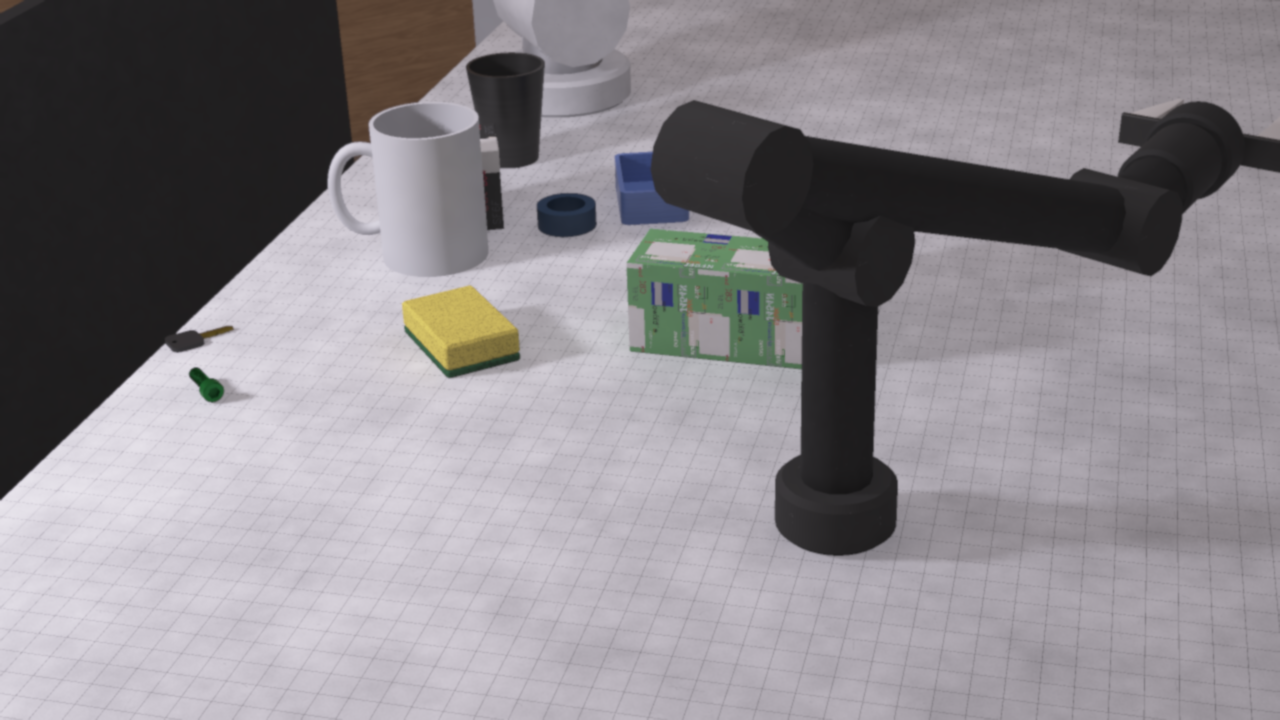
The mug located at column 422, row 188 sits 1.39 m from the camera.
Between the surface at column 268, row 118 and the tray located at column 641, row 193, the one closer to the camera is the tray located at column 641, row 193.
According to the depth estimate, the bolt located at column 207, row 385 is 1.24 m from the camera.
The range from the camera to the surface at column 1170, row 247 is 1.14 m.
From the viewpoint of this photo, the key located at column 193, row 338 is 1.33 m away.
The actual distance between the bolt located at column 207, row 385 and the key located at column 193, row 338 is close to 0.10 m.
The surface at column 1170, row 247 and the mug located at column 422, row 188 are 0.56 m apart.
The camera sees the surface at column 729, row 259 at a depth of 1.26 m.
